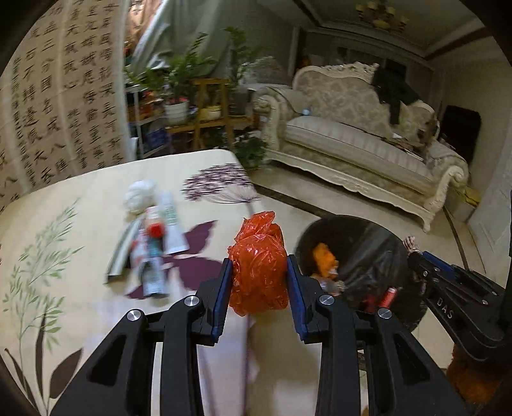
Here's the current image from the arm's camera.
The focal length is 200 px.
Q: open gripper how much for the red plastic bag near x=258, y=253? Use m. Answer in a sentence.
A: The true width of the red plastic bag near x=258, y=253 is 0.031 metres.
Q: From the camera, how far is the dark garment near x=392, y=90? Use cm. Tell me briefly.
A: The dark garment near x=392, y=90 sits 128.0 centimetres from the camera.
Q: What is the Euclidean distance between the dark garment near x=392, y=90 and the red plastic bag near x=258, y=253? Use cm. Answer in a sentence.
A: The distance from the dark garment near x=392, y=90 to the red plastic bag near x=258, y=253 is 213.6 centimetres.
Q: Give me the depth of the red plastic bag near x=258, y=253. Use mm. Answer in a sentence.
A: From the viewpoint of this photo, the red plastic bag near x=258, y=253 is 112 millimetres away.
